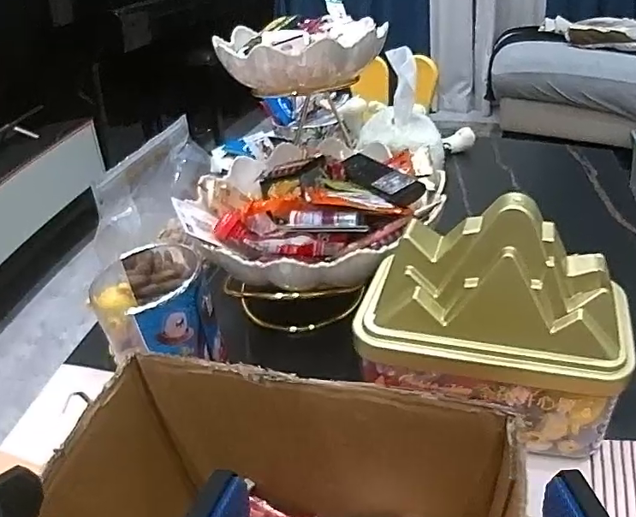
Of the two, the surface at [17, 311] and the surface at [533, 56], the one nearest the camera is the surface at [17, 311].
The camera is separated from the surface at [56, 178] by 4.8 ft.
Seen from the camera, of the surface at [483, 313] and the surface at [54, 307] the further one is the surface at [54, 307].
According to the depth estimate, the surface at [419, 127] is 2.5 ft from the camera.
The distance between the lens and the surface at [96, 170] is 5.4 ft.
